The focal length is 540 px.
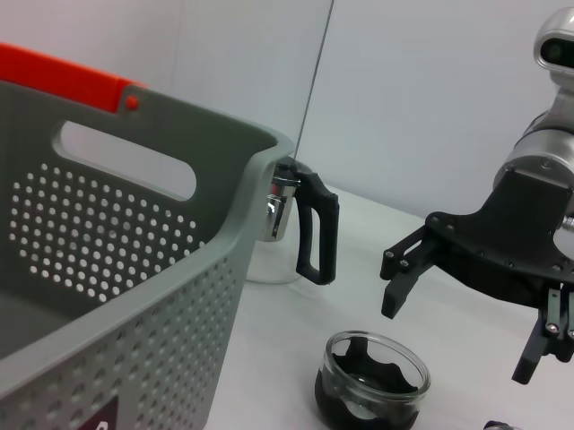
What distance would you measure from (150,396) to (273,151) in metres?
0.125

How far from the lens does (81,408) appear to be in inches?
7.13

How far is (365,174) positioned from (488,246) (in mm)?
600

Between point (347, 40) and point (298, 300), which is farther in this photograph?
point (347, 40)

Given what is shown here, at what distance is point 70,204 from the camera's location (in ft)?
1.269

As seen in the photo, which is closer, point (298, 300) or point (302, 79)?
point (298, 300)

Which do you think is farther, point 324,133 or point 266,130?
point 324,133

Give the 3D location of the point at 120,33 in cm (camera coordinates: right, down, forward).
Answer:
(-14.6, -16.8, 49.9)

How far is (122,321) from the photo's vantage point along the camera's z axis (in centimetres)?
17.3

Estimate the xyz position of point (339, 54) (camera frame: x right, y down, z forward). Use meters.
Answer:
(0.095, -0.272, 0.903)

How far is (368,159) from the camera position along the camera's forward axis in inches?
36.88

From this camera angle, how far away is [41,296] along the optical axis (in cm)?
41.3

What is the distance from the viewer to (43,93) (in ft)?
1.219

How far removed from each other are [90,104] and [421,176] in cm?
65.5

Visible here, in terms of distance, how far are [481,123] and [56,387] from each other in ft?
2.656

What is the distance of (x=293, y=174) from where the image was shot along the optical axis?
0.530 m

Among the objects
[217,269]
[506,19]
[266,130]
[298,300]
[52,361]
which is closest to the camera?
[52,361]

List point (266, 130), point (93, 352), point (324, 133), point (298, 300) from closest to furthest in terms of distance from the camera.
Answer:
point (93, 352) → point (266, 130) → point (298, 300) → point (324, 133)

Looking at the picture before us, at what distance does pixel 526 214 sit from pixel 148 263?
25.1 centimetres

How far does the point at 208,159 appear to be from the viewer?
339 mm

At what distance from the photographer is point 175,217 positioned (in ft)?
1.179

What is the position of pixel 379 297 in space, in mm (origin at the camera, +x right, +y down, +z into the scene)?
(107, 86, 596)

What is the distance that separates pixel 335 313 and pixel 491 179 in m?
0.460
